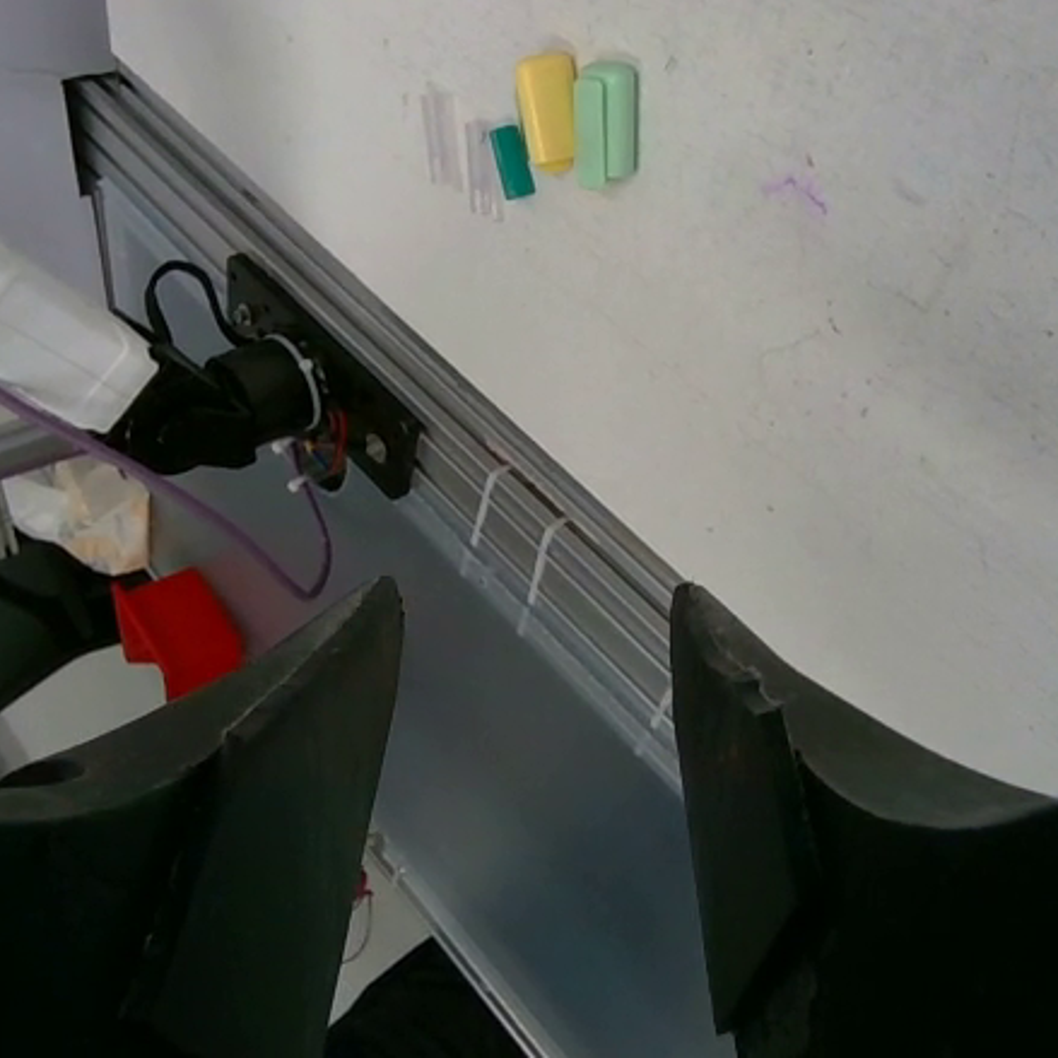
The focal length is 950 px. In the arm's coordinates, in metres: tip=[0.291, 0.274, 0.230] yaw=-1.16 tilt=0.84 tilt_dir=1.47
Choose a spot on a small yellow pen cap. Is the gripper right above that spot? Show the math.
Small yellow pen cap: at (543, 80)
Going straight down, the gripper lands at: (1052, 302)
Offset right in the image ≈ -0.197 m
Offset up in the image ≈ 0.048 m
Image right, in the arm's axes = (cos(yaw), sin(yaw)) = (cos(-1.16), sin(-1.16)) = (0.399, -0.917)
Image up, in the arm's axes = (-sin(yaw), cos(yaw)) = (0.917, 0.399)
Move = offset right × image right + offset up × image up = -0.197 × (0.399, -0.917) + 0.048 × (0.917, 0.399) = (-0.035, 0.200) m
New position = tip + move = (0.291, 0.274) + (-0.035, 0.200) = (0.256, 0.474) m
Distance to move = √((-0.035)² + 0.200²) = 0.203 m
Lined up (within 0.02 m)? 0.203 ≥ 0.02, so no
